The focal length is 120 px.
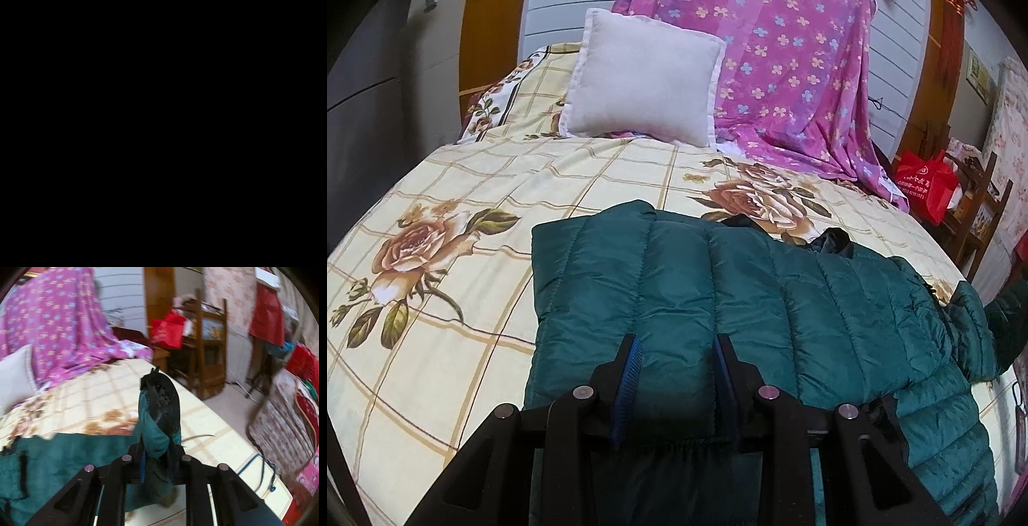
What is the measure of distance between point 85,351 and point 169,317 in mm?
685

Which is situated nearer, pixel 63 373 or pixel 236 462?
pixel 236 462

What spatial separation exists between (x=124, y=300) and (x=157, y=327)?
1.285 feet

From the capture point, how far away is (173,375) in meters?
1.22

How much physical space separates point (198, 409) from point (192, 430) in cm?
7.9

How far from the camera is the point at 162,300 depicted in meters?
0.82

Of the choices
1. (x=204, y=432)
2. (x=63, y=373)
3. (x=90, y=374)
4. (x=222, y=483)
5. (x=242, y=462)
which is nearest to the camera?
(x=222, y=483)

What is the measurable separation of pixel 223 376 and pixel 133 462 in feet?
3.77

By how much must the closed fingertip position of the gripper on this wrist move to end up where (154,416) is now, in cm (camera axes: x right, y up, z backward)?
(-0.1, 2.5, 2.8)

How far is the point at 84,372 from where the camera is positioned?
665 millimetres

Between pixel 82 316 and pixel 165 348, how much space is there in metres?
0.66

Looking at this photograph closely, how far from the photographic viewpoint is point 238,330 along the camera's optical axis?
808mm

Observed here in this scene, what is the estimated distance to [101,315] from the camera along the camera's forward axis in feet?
2.11

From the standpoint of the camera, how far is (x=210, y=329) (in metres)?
0.74

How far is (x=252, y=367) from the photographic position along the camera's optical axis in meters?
1.09

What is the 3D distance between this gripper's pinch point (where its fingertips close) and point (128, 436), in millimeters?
111

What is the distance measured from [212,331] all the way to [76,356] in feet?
3.39

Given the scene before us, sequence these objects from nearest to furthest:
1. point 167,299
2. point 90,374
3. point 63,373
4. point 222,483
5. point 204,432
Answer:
point 222,483, point 204,432, point 90,374, point 63,373, point 167,299

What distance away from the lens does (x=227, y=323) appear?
2.416 feet

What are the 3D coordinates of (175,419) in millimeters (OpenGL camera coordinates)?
(18, -14, -103)

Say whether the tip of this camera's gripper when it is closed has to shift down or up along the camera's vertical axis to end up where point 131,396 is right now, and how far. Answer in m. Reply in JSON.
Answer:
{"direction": "up", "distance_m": 0.055}

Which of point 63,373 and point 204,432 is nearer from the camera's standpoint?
point 204,432

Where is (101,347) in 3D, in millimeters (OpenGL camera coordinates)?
(-365, 388, -725)

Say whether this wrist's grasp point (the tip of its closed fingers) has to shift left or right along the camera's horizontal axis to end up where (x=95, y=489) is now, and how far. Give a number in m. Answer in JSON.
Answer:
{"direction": "left", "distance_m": 0.036}

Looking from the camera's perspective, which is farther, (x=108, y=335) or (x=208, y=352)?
(x=208, y=352)

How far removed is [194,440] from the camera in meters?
0.24

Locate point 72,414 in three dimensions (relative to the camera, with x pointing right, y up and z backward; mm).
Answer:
(-258, -37, -322)
